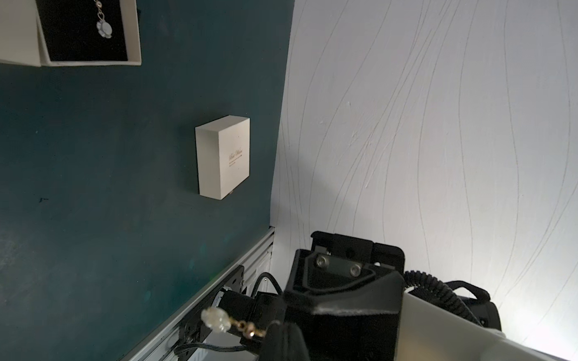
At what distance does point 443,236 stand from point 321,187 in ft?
0.981

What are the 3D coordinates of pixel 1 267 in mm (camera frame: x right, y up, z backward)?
(-190, -54, -177)

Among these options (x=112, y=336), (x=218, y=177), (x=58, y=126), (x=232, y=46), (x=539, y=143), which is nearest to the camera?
(x=58, y=126)

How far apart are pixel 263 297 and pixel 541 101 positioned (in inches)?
25.64

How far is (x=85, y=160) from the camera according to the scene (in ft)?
0.720

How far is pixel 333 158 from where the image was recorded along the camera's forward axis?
27.07 inches

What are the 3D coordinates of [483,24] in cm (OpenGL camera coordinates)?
(39.6, 29.8, -57.8)

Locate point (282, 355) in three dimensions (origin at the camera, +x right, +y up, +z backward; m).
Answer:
(-0.002, -0.046, -0.077)

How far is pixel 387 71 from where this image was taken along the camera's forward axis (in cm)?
63.3

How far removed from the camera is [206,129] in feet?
1.136

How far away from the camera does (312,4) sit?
0.652 meters

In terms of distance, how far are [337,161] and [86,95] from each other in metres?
0.549

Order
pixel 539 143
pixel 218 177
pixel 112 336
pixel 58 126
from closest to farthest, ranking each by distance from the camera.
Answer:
pixel 58 126 < pixel 112 336 < pixel 218 177 < pixel 539 143

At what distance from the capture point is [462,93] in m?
0.601

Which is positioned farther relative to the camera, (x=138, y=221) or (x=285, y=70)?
(x=285, y=70)

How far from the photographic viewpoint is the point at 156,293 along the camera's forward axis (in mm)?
333

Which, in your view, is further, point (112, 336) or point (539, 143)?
point (539, 143)

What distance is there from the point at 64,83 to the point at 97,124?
37 millimetres

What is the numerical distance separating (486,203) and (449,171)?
99 mm

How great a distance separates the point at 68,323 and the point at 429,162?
2.173 ft

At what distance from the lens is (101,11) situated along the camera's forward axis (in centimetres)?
19.0

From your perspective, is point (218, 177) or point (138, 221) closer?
point (138, 221)

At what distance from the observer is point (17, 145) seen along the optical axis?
0.174 meters
